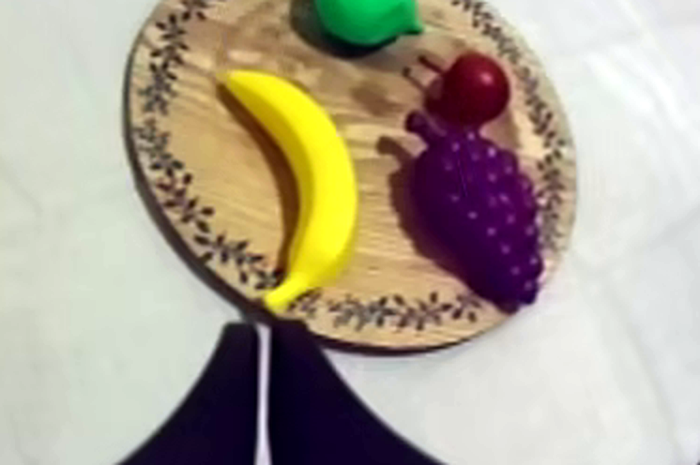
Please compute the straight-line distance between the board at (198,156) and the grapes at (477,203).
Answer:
about 0.171 m
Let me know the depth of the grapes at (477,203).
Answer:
about 0.419 m
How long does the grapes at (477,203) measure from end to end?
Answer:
about 0.106 m
